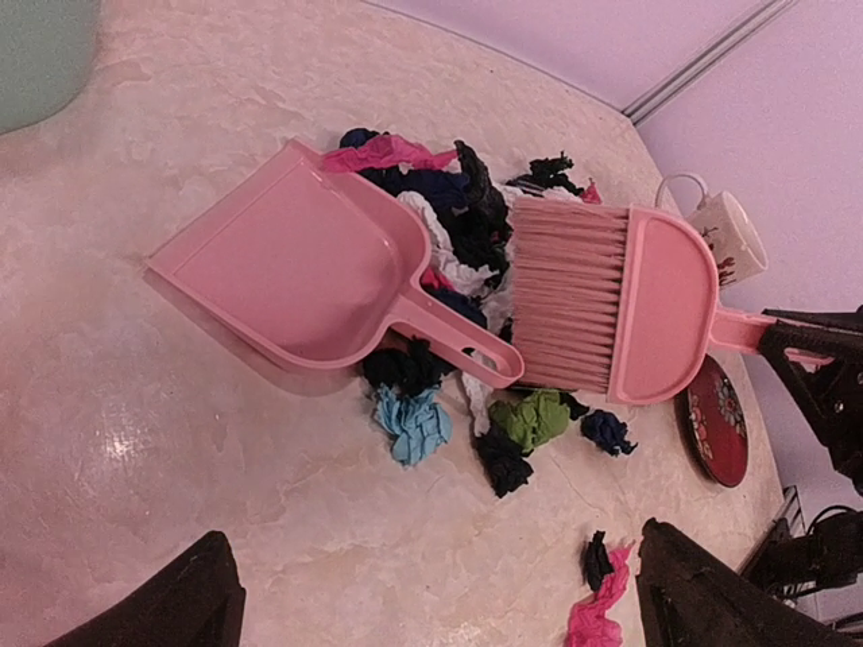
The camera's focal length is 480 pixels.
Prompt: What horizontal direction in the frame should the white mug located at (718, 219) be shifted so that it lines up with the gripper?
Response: left

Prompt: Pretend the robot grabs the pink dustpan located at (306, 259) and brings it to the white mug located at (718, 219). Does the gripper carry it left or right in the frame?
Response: right

